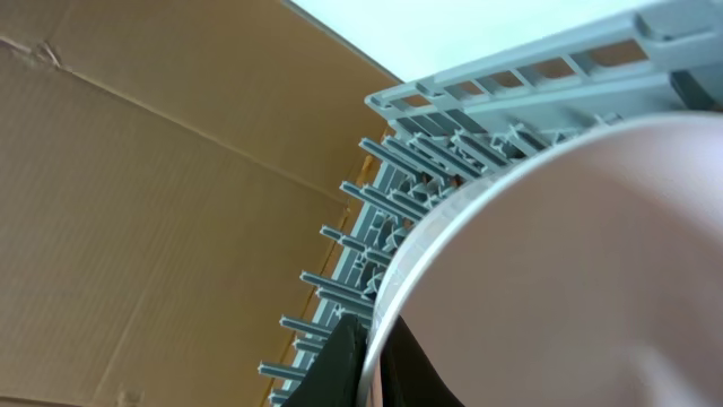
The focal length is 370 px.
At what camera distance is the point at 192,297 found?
0.499 meters

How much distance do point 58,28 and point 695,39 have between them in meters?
0.555

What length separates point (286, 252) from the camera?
0.553 metres

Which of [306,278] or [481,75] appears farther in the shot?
[306,278]

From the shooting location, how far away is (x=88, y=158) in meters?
0.426

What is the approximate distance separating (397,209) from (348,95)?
0.815 feet

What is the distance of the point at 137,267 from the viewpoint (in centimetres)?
46.3

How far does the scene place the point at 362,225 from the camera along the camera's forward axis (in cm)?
46.5

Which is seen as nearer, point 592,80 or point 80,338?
point 592,80

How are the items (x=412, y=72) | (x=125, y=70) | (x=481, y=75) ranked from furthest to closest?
(x=412, y=72), (x=125, y=70), (x=481, y=75)

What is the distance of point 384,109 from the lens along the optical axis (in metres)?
0.424

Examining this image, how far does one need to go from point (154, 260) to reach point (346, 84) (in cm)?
36.3

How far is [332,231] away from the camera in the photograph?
39.5 cm

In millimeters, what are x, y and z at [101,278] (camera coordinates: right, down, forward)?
(-323, 91, 446)

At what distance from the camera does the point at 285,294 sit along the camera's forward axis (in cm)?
56.0

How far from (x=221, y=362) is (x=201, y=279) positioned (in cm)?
12.9

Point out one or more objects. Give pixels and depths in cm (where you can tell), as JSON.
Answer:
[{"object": "cardboard panel", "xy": [147, 226], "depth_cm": 46.3}, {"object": "white bowl", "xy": [588, 260]}]

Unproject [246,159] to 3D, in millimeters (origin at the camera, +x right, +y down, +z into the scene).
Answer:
(-162, -61, 507)
